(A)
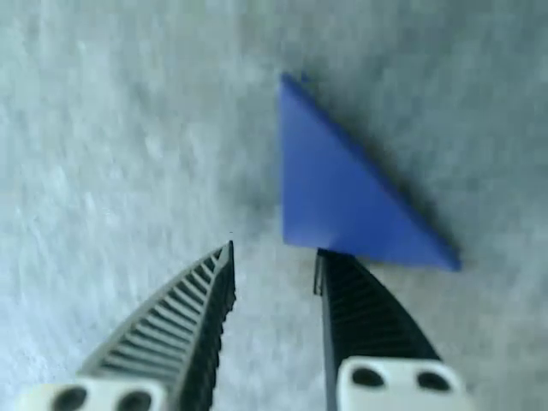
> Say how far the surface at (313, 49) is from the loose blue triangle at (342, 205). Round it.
5 centimetres.
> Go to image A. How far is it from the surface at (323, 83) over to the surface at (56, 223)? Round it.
15 centimetres.
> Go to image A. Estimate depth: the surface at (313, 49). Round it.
11 centimetres.
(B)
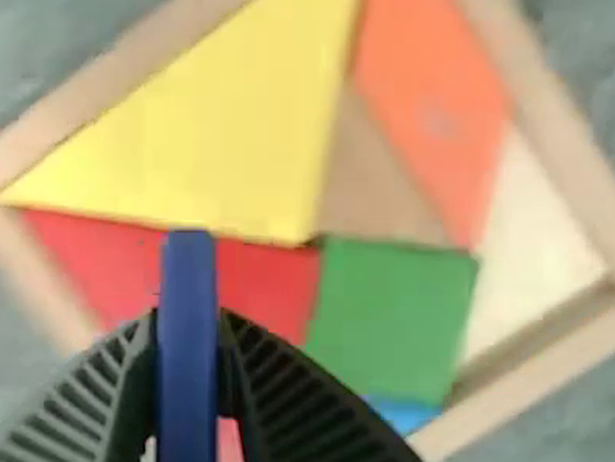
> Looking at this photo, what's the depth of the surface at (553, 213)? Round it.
14 centimetres.
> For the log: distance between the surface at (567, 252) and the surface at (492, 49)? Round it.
4 centimetres.
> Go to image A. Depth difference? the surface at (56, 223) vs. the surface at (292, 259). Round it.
4 centimetres.
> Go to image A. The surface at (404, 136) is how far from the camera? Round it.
11 centimetres.
